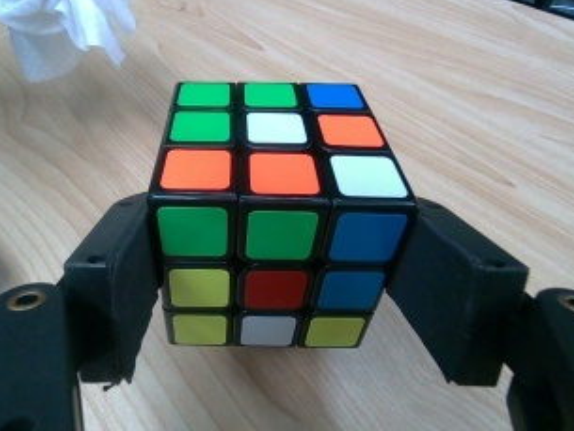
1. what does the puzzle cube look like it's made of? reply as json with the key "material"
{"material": "plastic"}
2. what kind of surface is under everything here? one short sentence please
it's a light surface with a wood grain.
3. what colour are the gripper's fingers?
black
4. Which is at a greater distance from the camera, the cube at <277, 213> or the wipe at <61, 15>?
the wipe
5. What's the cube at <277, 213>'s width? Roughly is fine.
2 in
